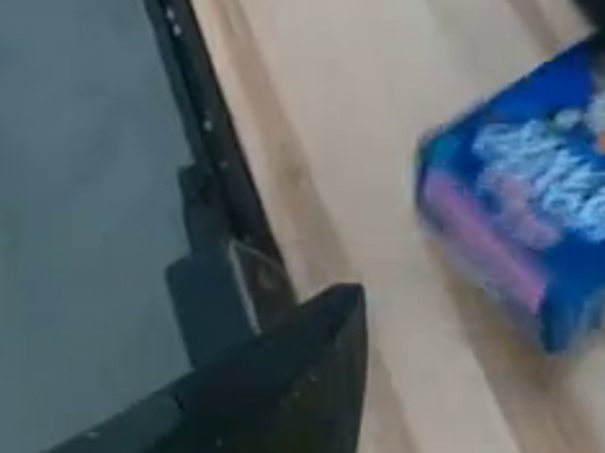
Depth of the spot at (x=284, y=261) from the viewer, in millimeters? Estimated at 347 mm.
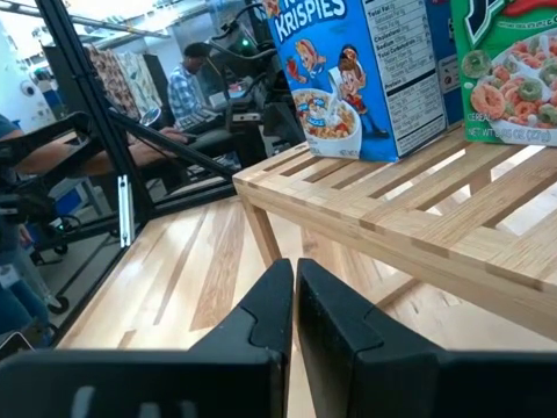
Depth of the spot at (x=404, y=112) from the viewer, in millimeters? Estimated at 181 mm.
